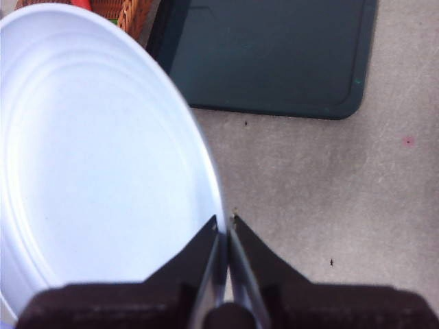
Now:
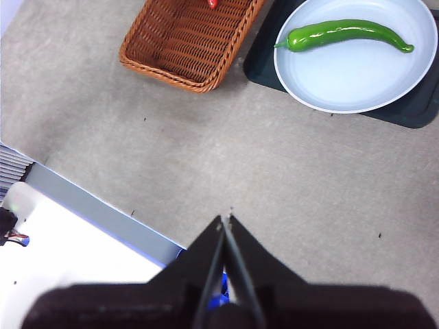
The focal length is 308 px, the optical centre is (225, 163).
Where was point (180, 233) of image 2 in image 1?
hidden
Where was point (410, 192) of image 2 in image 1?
[354, 198]
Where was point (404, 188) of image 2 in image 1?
[346, 194]
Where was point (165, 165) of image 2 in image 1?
hidden
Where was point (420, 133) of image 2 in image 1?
[349, 123]
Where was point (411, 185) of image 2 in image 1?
[354, 189]
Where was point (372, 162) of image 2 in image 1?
[303, 171]
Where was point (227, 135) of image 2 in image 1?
hidden
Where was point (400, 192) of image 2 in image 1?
[342, 201]
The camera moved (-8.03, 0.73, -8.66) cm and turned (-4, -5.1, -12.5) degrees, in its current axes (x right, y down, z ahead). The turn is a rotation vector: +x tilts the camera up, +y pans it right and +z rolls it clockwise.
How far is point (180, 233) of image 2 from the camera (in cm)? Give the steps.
Match in image 1: hidden, so can't triangulate
Depth by eye ≈ 44.7 cm
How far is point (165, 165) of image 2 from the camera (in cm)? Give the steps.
Match in image 1: hidden, so can't triangulate
Depth by eye ≈ 48.6 cm
